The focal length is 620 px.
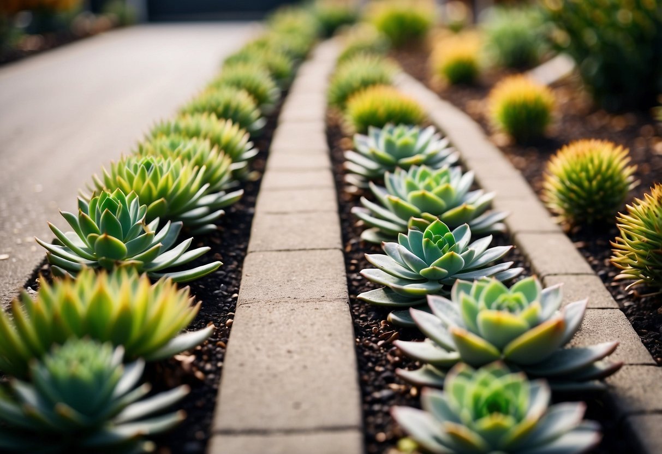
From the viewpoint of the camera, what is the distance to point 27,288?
8.69 ft

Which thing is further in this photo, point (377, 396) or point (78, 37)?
point (78, 37)

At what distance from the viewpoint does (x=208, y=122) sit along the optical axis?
3.61 m

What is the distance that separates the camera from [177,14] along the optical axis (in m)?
17.2

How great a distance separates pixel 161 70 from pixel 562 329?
7713 millimetres

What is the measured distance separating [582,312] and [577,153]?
5.02 feet

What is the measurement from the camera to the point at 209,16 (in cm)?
1711

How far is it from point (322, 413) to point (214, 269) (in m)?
0.78

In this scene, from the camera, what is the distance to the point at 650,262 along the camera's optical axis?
2412 mm

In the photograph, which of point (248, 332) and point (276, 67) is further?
point (276, 67)

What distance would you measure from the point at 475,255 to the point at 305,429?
39.3 inches

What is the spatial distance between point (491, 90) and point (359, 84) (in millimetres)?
1929

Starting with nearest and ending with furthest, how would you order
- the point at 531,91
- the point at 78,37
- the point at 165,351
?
the point at 165,351, the point at 531,91, the point at 78,37

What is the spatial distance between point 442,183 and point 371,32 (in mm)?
6894

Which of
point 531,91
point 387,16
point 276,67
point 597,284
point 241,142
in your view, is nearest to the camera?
point 597,284

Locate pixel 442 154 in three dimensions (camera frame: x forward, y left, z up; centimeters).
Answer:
(351, -63, 41)

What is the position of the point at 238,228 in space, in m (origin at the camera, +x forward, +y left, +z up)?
(3.23, 0.48, -0.01)

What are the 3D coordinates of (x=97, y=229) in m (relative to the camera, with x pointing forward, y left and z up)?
(2.33, 0.88, -0.01)

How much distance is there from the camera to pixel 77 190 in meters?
3.98

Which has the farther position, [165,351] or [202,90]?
[202,90]

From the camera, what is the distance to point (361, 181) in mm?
3619

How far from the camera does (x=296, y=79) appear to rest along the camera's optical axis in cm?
664

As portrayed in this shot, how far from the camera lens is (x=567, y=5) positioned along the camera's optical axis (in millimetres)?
5461
